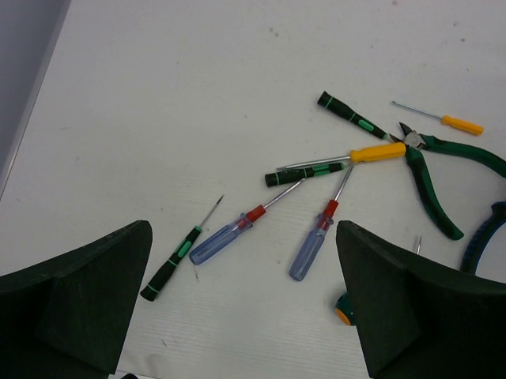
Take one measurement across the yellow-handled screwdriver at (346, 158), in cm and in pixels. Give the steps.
True size ≈ 15.6 cm
Edge pixels: (278, 170), (405, 148)
Size in pixels = √((405 − 278)² + (170 − 148)²) = 129 px
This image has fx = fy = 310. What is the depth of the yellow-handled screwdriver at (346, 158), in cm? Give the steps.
Depth = focal length × true size / size in pixels = 310 × 15.6 / 129 = 37.5 cm
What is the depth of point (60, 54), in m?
0.423
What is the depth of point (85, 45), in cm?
42.5
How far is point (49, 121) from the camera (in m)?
0.401
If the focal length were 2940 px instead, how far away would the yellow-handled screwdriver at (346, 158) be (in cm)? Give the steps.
Depth = focal length × true size / size in pixels = 2940 × 15.6 / 129 = 355.5 cm
